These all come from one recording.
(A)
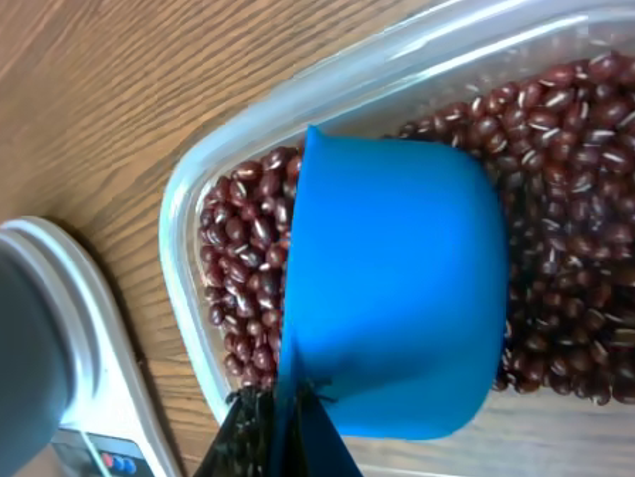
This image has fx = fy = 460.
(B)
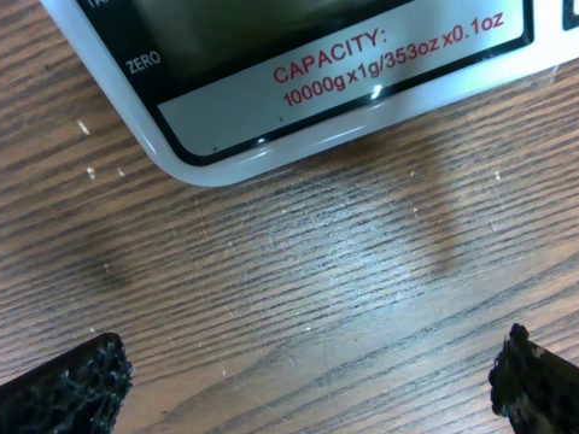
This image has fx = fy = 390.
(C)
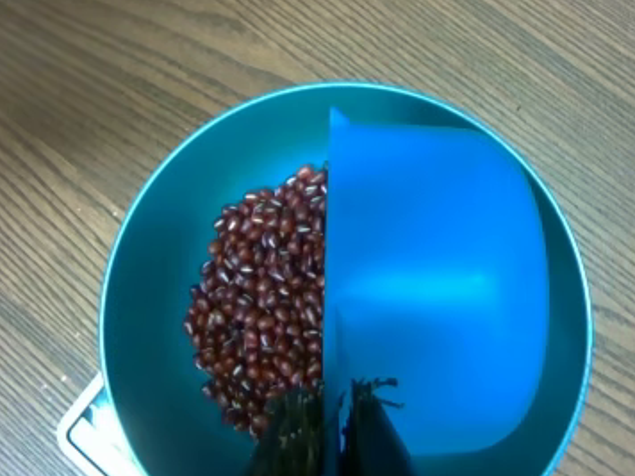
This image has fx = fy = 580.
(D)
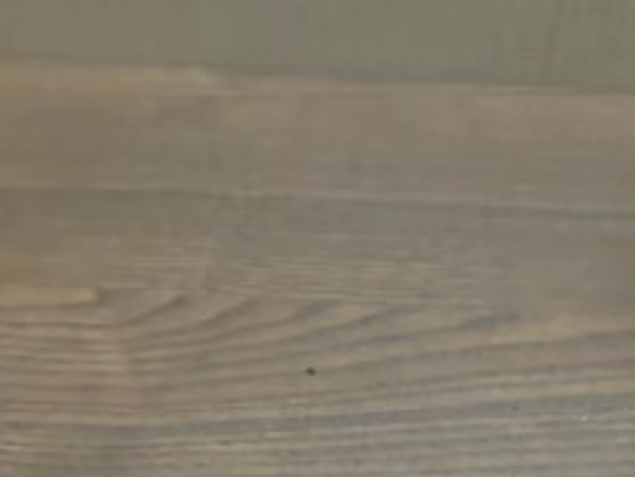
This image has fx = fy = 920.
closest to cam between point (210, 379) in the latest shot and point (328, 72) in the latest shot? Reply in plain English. I'd say point (210, 379) in the latest shot.
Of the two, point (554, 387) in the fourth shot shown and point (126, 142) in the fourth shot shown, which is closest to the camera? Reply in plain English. That would be point (554, 387) in the fourth shot shown.
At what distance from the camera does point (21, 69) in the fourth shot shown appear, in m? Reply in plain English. Somewhere near 0.604 m.
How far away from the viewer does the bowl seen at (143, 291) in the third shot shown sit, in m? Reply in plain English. Estimated at 0.222 m.
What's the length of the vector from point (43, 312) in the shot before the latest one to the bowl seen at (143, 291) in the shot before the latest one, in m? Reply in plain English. It comes to 0.118 m.
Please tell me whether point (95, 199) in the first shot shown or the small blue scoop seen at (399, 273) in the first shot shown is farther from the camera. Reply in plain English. The more distant is point (95, 199) in the first shot shown.
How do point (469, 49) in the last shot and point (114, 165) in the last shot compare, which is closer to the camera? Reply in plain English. Point (114, 165) in the last shot, it seems.
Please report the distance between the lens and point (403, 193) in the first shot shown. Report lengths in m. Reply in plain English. It's 0.110 m away.
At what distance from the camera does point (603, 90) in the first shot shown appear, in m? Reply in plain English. Around 0.114 m.
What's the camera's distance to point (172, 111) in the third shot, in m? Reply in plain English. Approximately 0.314 m.
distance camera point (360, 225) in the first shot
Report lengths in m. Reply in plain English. Looks like 0.104 m.
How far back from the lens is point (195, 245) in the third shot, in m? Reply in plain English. I'd say 0.242 m.
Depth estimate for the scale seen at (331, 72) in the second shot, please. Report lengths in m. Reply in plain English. Somewhere near 0.068 m.
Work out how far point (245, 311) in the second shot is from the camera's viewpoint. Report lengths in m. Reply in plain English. I'd estimate 0.116 m.
